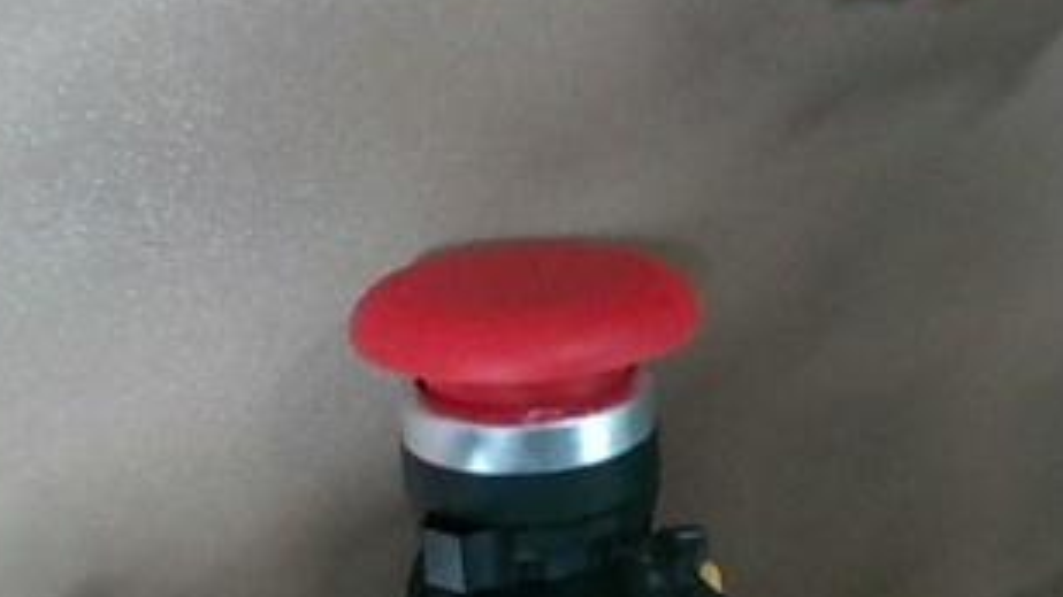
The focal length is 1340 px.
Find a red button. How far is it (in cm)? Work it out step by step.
Position in the image: (512, 333)
Edge pixels: (353, 340), (695, 320)
Size in pixels = √((695 - 353)² + (340 - 320)²) = 343 px
True size ≈ 3.6 cm
Depth = focal length · true size / size in pixels = 1340 · 3.6 / 343 = 14.1 cm
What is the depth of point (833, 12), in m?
0.164
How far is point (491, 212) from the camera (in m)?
0.166
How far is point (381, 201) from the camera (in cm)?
16.6
